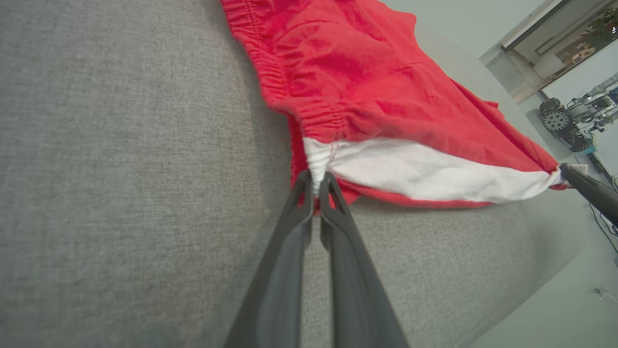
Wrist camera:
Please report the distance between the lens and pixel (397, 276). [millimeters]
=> About 135 millimeters from the camera.
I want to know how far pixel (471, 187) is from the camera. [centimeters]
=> Approximately 17.4 centimeters.
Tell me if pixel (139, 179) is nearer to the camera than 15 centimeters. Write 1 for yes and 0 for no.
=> 1
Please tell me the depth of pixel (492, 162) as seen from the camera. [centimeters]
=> I'd say 19.0 centimeters.
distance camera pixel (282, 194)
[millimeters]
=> I'd estimate 117 millimeters.
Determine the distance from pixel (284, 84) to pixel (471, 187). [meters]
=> It's about 0.155 meters.
